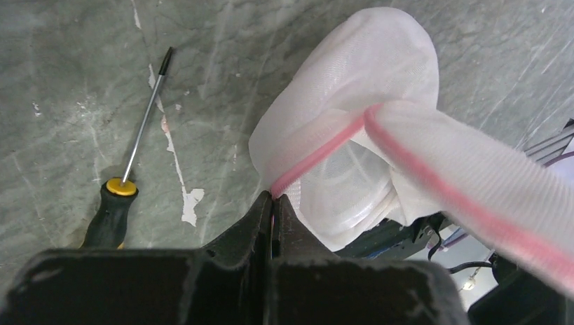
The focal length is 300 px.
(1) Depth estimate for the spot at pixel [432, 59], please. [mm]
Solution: Close to 191 millimetres.
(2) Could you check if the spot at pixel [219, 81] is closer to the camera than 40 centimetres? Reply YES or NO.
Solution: YES
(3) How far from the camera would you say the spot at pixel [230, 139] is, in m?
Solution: About 0.186 metres from the camera.
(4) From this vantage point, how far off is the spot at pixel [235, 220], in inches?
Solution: 9.0 inches or so.
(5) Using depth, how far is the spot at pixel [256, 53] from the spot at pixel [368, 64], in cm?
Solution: Around 6.4 centimetres, point to point.
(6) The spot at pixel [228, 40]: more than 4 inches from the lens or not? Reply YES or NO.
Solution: YES
